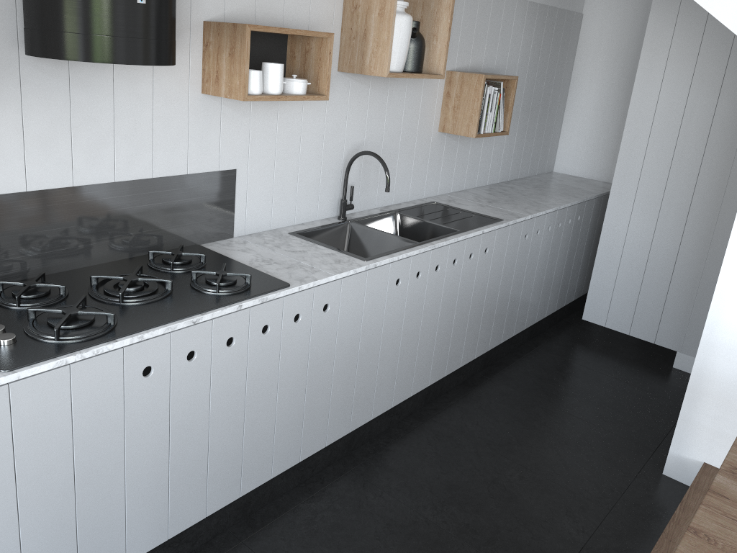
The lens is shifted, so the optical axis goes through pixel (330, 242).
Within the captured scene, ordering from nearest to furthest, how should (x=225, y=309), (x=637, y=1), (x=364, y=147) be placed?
(x=225, y=309), (x=364, y=147), (x=637, y=1)

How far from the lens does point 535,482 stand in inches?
107

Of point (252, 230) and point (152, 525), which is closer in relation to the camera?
point (152, 525)

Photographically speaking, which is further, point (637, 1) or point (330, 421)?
point (637, 1)

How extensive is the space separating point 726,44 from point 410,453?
9.03 feet

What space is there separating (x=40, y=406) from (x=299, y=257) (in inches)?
46.1

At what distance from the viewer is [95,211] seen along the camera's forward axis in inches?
87.0

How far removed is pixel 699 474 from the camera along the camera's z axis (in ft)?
8.67

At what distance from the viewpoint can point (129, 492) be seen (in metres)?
1.91

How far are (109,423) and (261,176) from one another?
50.7 inches

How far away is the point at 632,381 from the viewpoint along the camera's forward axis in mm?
3684

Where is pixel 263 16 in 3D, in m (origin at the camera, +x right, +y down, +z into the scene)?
(-0.28, -0.90, 2.53)

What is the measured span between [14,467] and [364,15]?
2166 millimetres

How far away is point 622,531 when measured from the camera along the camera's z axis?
8.15 ft

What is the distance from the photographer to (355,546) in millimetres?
2292

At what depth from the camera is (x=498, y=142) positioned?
168 inches

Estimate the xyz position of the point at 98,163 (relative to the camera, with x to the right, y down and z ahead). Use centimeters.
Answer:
(-80, -27, 217)

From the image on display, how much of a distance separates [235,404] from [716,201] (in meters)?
2.99

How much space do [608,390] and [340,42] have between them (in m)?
2.39

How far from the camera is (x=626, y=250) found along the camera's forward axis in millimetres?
3973

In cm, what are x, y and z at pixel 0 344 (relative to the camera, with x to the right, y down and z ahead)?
(-86, 27, 166)

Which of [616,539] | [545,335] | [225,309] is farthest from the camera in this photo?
[545,335]
